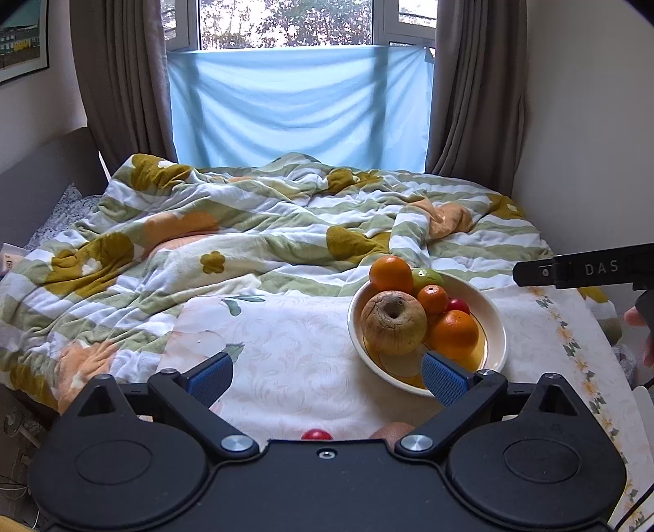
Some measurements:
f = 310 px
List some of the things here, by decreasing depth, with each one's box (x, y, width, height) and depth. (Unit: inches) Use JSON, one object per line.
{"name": "light blue cloth", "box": [168, 46, 266, 126], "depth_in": 50.1}
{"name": "grey curtain", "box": [426, 0, 101, 195], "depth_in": 44.3}
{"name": "striped floral blanket", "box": [0, 153, 551, 258], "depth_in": 26.7}
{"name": "green fruit", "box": [412, 268, 31, 27], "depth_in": 14.3}
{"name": "small red fruit", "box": [446, 298, 24, 16], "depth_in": 14.2}
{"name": "white bowl", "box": [348, 272, 158, 125], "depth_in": 13.9}
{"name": "orange fruit", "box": [369, 256, 44, 38], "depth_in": 13.5}
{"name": "orange fruit", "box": [417, 284, 32, 32], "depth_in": 12.7}
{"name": "orange fruit", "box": [427, 310, 52, 50], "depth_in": 11.8}
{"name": "brown round fruit", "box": [361, 291, 67, 64], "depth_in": 11.8}
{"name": "small red fruit", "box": [301, 428, 32, 12], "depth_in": 9.7}

